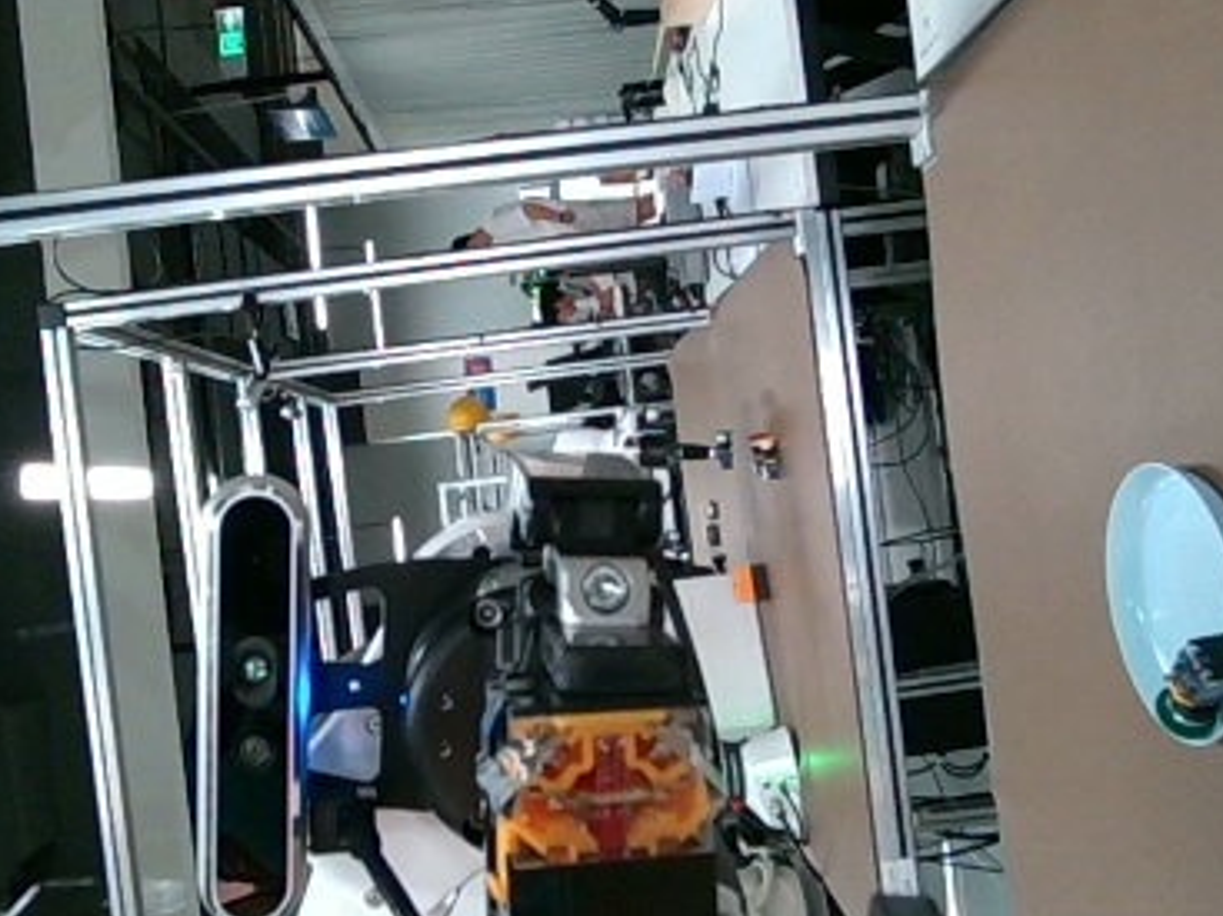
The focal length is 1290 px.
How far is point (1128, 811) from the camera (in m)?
1.017
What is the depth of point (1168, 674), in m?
0.890
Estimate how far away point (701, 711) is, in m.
0.204
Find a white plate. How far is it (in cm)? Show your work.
Position in the image: (1184, 581)
Edge pixels: (1186, 471), (1186, 744)
Span in pixels = 744 − 471 = 273 px
Actual span ≈ 17.9 cm
Distance = focal length × actual span / span in pixels = 1290 × 17.9 / 273 = 84.6 cm
